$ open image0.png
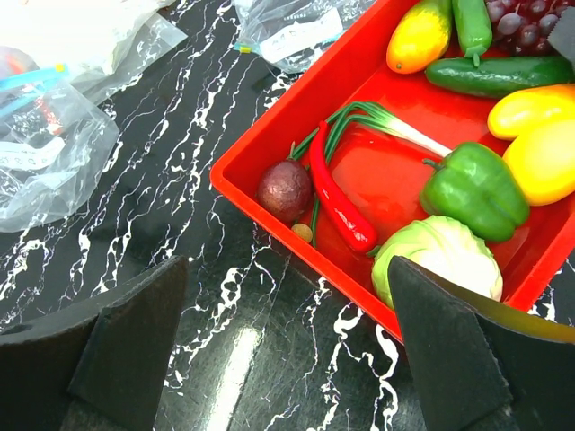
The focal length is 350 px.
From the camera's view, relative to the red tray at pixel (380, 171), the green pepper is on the right.
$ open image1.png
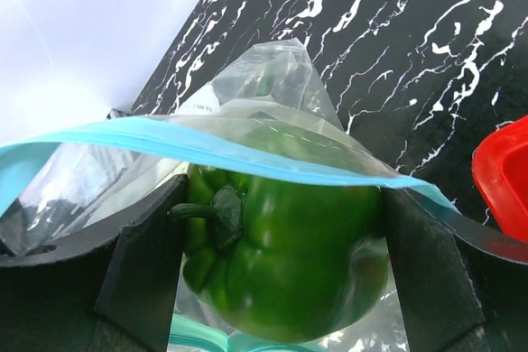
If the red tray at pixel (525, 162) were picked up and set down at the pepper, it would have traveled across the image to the left.
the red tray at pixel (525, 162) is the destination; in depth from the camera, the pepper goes farther
